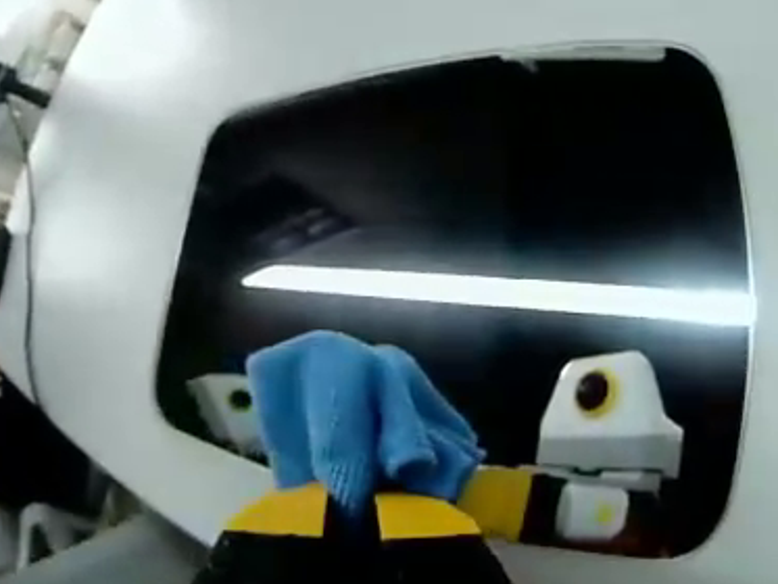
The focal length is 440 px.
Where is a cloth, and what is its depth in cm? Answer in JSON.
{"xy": [355, 420], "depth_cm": 10.8}
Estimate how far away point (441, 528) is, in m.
0.081
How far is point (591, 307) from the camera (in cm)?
10.5
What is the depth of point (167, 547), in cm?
18.3
